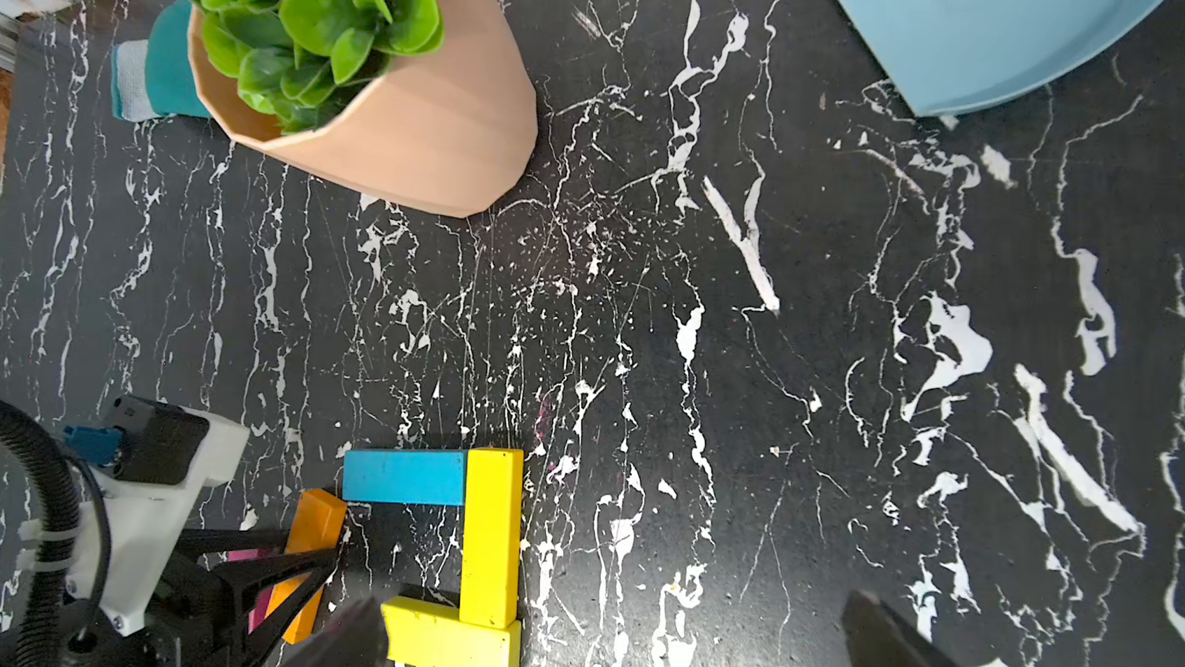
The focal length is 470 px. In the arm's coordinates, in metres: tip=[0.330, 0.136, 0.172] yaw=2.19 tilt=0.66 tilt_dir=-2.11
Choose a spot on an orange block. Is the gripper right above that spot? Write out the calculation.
Orange block: at (316, 529)
Where the gripper would land: (715, 500)
Gap right in the picture ≈ -0.254 m
Gap up in the picture ≈ -0.029 m
Picture right, in the arm's axes = (cos(yaw), sin(yaw)) = (cos(2.19), sin(2.19)) = (-0.580, 0.814)
Picture up, in the arm's axes = (-sin(yaw), cos(yaw)) = (-0.814, -0.580)
Move = gap right × picture right + gap up × picture up = -0.254 × (-0.580, 0.814) + (-0.029) × (-0.814, -0.580) = (0.171, -0.190) m
New position = tip + move = (0.330, 0.136) + (0.171, -0.190) = (0.501, -0.054) m
Distance to move = √(0.171² + (-0.190)²) = 0.256 m
Lined up (within 0.02 m)? 0.256 ≥ 0.02, so no
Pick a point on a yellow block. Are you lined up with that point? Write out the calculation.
Yellow block: at (437, 642)
Where the gripper would land: (715, 500)
Gap right in the picture ≈ -0.158 m
Gap up in the picture ≈ -0.080 m
Picture right, in the arm's axes = (cos(yaw), sin(yaw)) = (cos(2.19), sin(2.19)) = (-0.580, 0.814)
Picture up, in the arm's axes = (-sin(yaw), cos(yaw)) = (-0.814, -0.580)
Move = gap right × picture right + gap up × picture up = -0.158 × (-0.580, 0.814) + (-0.080) × (-0.814, -0.580) = (0.157, -0.082) m
New position = tip + move = (0.330, 0.136) + (0.157, -0.082) = (0.487, 0.054) m
Distance to move = √(0.157² + (-0.082)²) = 0.177 m
Lined up (within 0.02 m)? 0.177 ≥ 0.02, so no
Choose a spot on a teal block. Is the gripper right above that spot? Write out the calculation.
Teal block: at (409, 477)
Where the gripper would land: (715, 500)
Gap right in the picture ≈ -0.183 m
Gap up in the picture ≈ 0.005 m
Picture right, in the arm's axes = (cos(yaw), sin(yaw)) = (cos(2.19), sin(2.19)) = (-0.580, 0.814)
Picture up, in the arm's axes = (-sin(yaw), cos(yaw)) = (-0.814, -0.580)
Move = gap right × picture right + gap up × picture up = -0.183 × (-0.580, 0.814) + 0.005 × (-0.814, -0.580) = (0.102, -0.152) m
New position = tip + move = (0.330, 0.136) + (0.102, -0.152) = (0.432, -0.016) m
Distance to move = √(0.102² + (-0.152)²) = 0.183 m
Lined up (within 0.02 m)? 0.183 ≥ 0.02, so no
